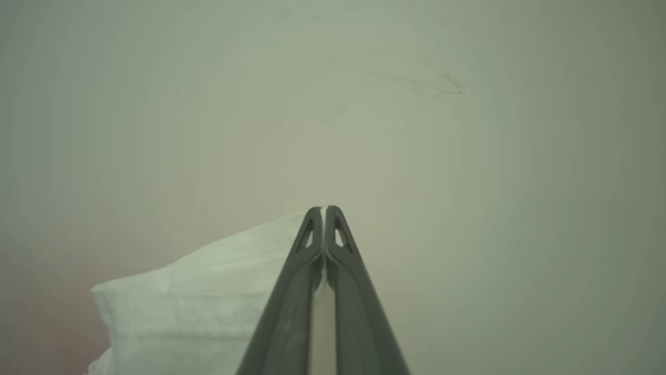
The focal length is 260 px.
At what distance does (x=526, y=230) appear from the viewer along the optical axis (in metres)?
0.270

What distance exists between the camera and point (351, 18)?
28.8cm

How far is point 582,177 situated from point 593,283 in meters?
0.117

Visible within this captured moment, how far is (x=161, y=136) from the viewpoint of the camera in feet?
0.881

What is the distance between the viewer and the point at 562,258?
269 mm

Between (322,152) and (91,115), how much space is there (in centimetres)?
25.9

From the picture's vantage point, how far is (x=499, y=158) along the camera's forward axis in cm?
27.5

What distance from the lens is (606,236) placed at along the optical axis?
26.9 centimetres

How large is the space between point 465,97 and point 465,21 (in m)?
0.089

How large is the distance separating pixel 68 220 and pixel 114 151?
92mm

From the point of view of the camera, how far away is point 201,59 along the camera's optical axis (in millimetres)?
280

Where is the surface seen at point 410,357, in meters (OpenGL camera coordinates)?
(0.085, -0.165, -0.275)

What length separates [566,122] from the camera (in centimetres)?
27.2

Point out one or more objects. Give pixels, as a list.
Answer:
- garment [208, 292]

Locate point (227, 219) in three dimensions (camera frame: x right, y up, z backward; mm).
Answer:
(-111, -13, -265)
